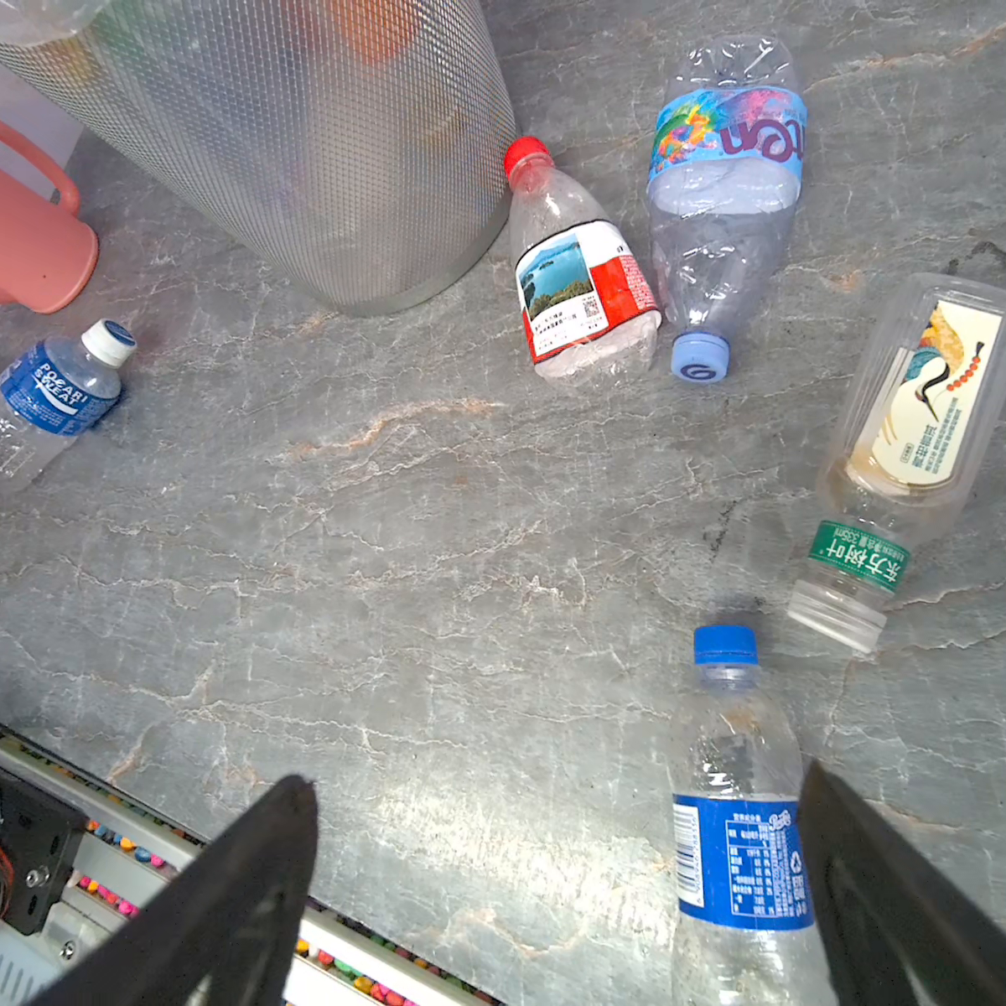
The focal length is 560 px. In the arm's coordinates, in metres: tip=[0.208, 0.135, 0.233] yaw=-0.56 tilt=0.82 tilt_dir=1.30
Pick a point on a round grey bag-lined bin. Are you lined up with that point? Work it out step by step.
Round grey bag-lined bin: at (322, 120)
Spot straight below the gripper: (671, 728)
Gap right in the picture ≈ -0.143 m
Gap up in the picture ≈ 0.263 m
Picture right, in the arm's axes = (cos(yaw), sin(yaw)) = (cos(-0.56), sin(-0.56)) = (0.847, -0.531)
Picture up, in the arm's axes = (-sin(yaw), cos(yaw)) = (0.531, 0.847)
Move = gap right × picture right + gap up × picture up = -0.143 × (0.847, -0.531) + 0.263 × (0.531, 0.847) = (0.019, 0.299) m
Target = tip + move = (0.208, 0.135) + (0.019, 0.299) = (0.227, 0.434) m
Length of the move = √(0.019² + 0.299²) = 0.300 m
Lined up (within 0.02 m)? 0.300 ≥ 0.02, so no
